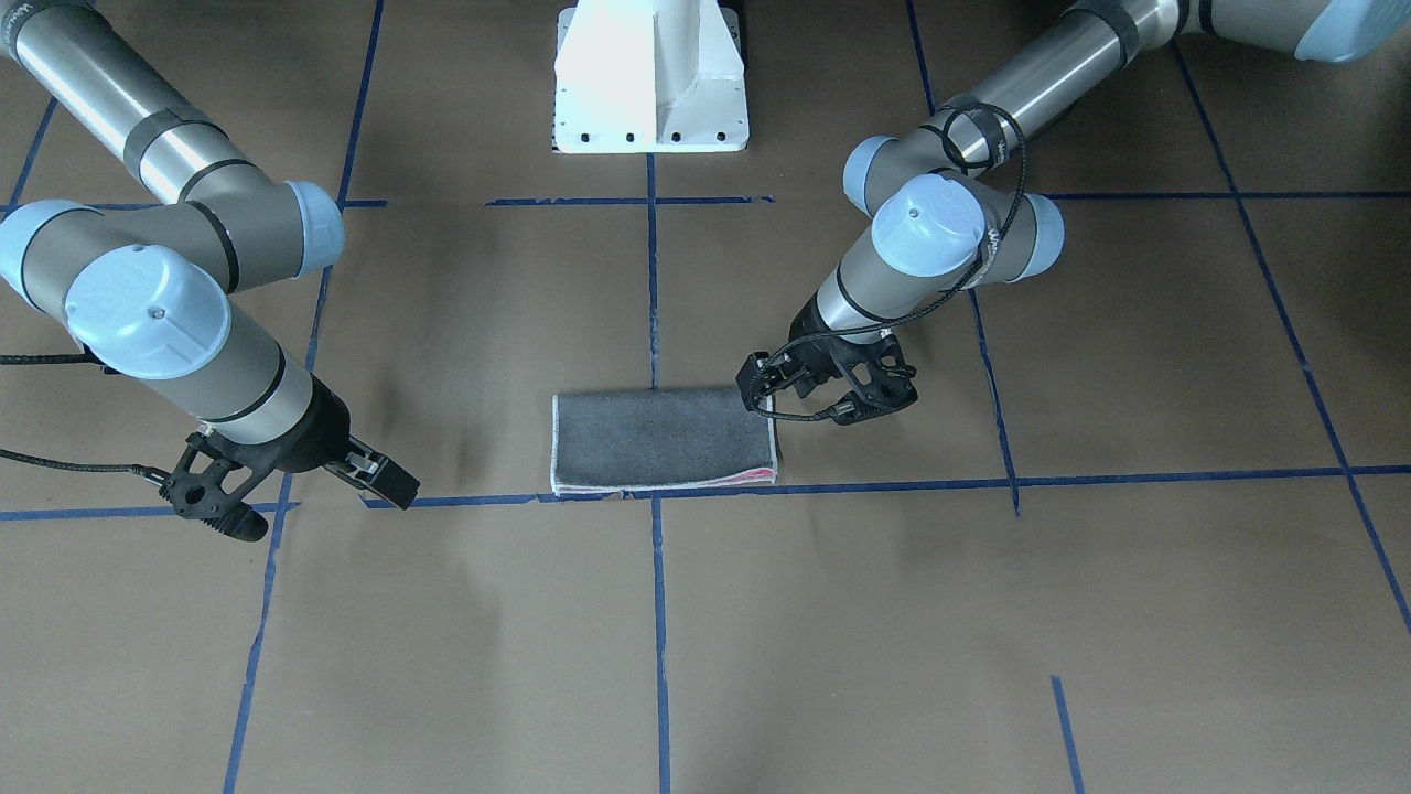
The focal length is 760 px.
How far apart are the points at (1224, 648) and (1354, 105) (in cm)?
88.1
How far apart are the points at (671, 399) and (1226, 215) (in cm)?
80.2
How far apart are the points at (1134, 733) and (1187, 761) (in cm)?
5.4
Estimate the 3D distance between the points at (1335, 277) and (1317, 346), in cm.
11.7
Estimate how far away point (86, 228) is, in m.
0.51
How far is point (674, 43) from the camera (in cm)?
95.2
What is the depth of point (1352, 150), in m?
1.09
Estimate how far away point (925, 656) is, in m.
0.78
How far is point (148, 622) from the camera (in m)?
0.76
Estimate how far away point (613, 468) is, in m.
0.84
